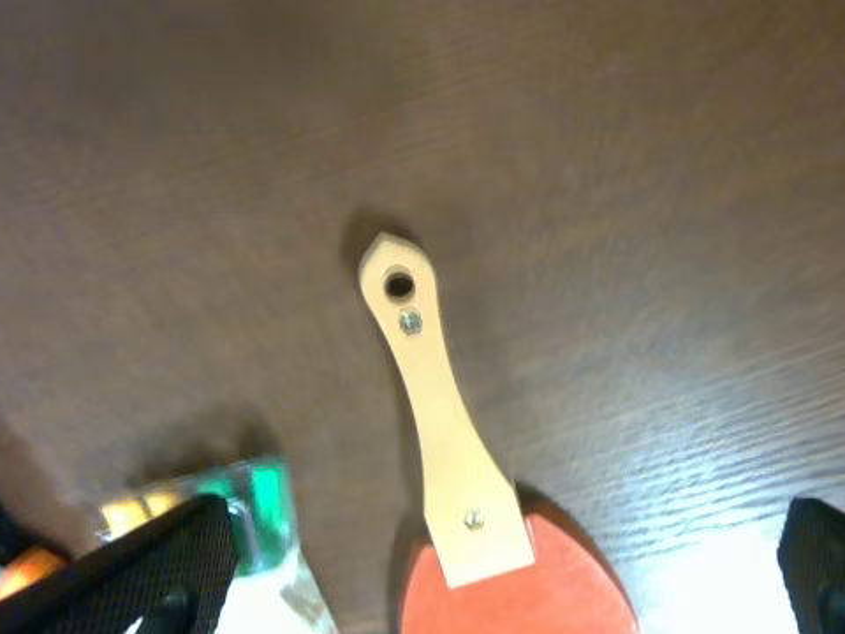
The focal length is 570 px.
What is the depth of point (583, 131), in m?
0.210
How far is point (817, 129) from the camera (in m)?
0.216
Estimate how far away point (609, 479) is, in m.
0.231
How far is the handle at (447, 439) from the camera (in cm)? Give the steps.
Actual size ~ 14.2 cm
Endpoints: (379, 234), (493, 575)
Size in pixels = sqrt((493 - 379)**2 + (575 - 234)**2) = 360 px
Distance from the camera = focal length * actual size / size in pixels = 570 * 14.2 / 360 = 22.5 cm
